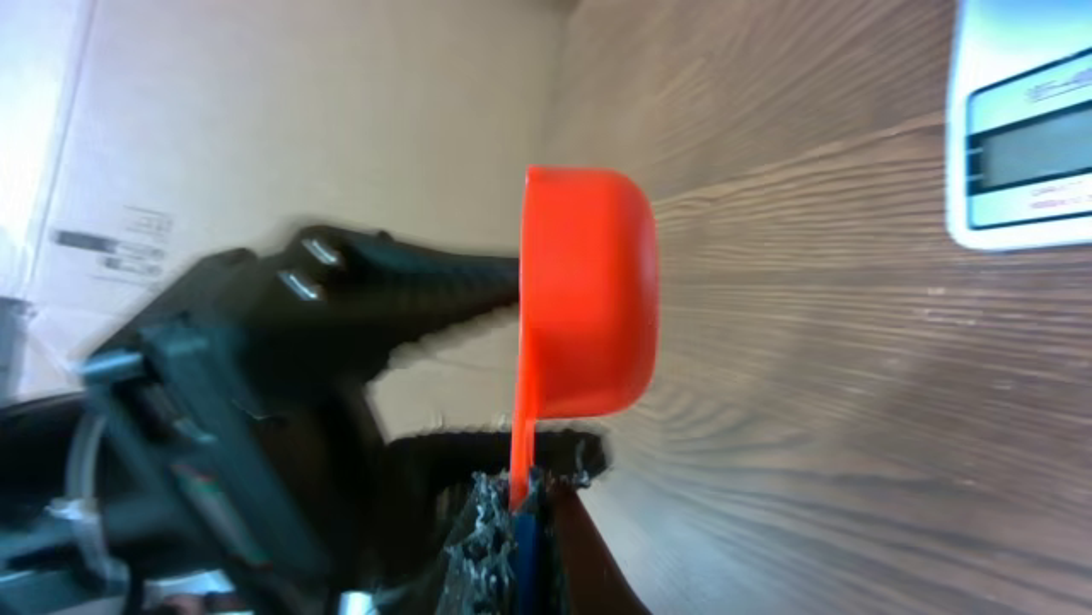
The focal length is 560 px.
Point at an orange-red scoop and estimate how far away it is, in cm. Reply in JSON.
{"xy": [589, 270], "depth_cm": 9.9}
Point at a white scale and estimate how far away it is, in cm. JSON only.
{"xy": [1021, 45], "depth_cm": 20.5}
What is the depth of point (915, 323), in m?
0.252
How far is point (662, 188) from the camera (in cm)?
50.8
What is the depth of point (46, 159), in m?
0.665
